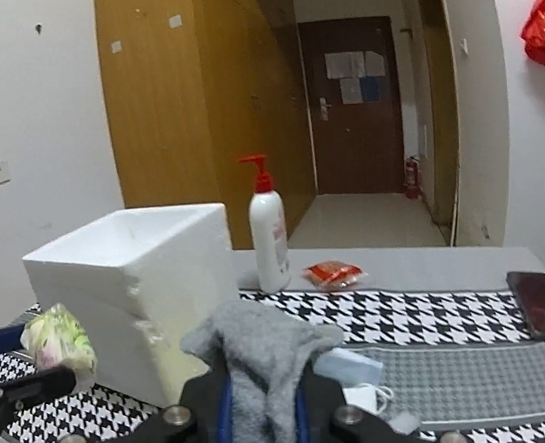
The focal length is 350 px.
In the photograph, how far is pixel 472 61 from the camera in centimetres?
138.2

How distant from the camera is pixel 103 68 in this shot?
1.558 metres

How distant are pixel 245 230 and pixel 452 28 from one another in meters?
1.719

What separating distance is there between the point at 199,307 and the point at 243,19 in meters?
2.142

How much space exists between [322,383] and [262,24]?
2.713m

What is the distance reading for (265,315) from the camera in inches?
4.91

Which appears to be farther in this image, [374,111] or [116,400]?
[374,111]

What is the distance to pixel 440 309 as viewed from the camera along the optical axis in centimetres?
40.6

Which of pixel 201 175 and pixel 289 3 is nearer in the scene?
pixel 201 175

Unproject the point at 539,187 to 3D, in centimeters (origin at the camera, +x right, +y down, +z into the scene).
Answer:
(107.4, -17.0, 109.2)

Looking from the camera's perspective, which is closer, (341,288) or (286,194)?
(341,288)

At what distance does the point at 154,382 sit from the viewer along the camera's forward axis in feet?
0.932

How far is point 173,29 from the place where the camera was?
1406 mm

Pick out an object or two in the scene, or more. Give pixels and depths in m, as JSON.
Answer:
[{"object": "dark phone", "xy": [541, 305], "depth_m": 0.344}, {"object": "grey sock", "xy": [261, 384], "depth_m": 0.100}, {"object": "blue face mask", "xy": [352, 367], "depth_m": 0.292}, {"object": "tissue pack", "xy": [60, 344], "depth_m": 0.167}, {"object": "red packet", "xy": [335, 273], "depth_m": 0.492}, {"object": "white pump bottle", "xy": [269, 237], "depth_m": 0.481}]

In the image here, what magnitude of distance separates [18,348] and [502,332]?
0.486 metres

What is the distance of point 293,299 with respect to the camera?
1.583ft

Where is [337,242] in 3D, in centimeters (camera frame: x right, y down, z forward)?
(51.1, 15.7, 267.9)

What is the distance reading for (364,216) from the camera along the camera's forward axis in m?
3.225
